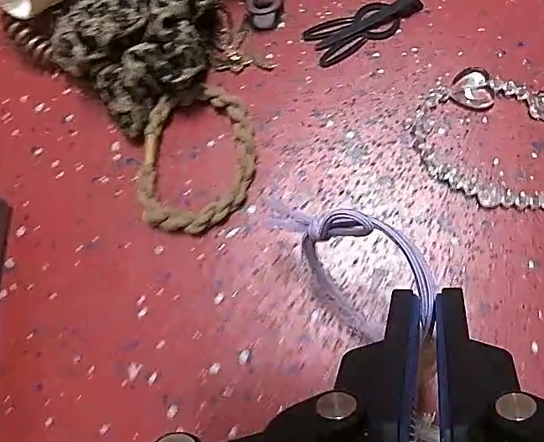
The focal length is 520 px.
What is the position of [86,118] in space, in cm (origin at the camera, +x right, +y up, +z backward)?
(-8.3, 4.2, -21.5)

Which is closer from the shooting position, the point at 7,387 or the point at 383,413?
the point at 383,413

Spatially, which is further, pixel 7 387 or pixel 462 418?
pixel 7 387

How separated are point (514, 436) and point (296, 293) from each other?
117 millimetres

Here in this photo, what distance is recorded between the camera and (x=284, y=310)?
18.2 centimetres

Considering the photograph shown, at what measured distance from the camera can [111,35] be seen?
18.2 cm

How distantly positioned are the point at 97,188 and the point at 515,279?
0.166 meters

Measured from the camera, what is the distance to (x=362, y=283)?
0.180m

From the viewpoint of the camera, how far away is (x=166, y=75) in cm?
18.9

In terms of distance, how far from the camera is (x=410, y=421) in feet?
0.263

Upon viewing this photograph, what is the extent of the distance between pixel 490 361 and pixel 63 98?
0.207 metres

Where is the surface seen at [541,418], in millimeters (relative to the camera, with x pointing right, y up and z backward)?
(41, -33, -71)

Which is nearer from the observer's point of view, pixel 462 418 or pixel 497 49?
pixel 462 418

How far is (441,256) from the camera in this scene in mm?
178

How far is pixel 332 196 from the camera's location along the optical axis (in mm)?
190

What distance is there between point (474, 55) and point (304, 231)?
0.342 feet

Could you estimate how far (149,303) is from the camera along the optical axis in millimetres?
189

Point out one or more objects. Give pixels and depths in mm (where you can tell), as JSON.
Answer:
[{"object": "black hair clip", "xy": [363, 21], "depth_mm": 206}, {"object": "braided tan hair tie", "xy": [196, 159]}, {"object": "lilac hair tie", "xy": [368, 259]}, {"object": "crystal bead chain", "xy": [507, 143]}]
